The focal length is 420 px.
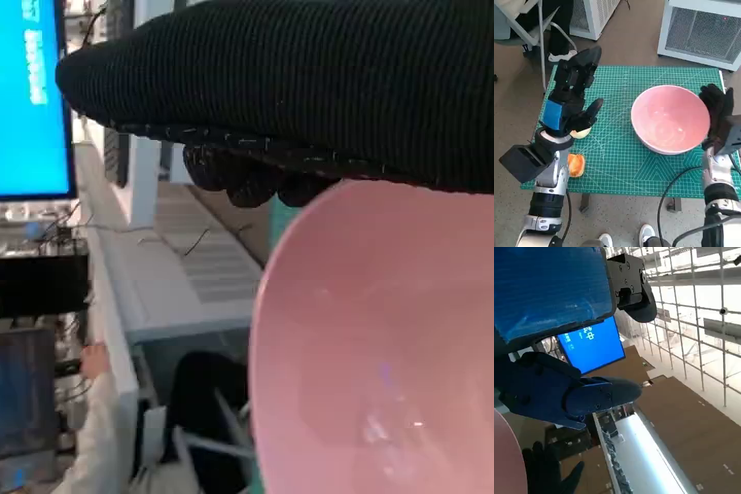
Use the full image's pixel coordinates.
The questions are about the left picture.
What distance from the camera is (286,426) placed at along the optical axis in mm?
179

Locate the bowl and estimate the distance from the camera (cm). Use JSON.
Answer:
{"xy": [417, 351], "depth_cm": 17.9}

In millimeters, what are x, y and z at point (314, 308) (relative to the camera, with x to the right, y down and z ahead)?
(30, 27, 182)

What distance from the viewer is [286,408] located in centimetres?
18.1

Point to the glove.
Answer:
(334,93)

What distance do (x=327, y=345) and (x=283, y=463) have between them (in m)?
0.053

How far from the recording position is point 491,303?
0.145 metres

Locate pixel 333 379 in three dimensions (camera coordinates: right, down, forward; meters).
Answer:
(0.039, 0.059, 0.184)

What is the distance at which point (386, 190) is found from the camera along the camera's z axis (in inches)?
5.47

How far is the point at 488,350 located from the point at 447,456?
48 mm

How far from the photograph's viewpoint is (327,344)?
18.4cm

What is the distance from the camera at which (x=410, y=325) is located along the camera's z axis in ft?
0.583

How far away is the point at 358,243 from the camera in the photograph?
16.2cm

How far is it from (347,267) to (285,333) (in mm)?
41

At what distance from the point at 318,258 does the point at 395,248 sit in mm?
30

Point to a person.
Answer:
(109,413)

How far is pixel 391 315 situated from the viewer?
179mm
